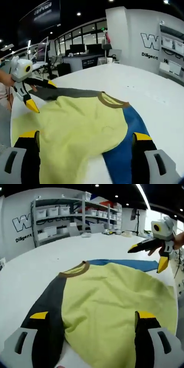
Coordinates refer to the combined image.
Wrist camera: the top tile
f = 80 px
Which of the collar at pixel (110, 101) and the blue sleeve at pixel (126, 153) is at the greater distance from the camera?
collar
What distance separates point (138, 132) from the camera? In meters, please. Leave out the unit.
0.18
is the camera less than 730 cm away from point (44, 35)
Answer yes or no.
yes
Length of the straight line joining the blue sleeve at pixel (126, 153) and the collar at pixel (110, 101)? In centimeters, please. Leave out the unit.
20
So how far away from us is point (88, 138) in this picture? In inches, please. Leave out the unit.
7
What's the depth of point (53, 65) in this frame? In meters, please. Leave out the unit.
4.06
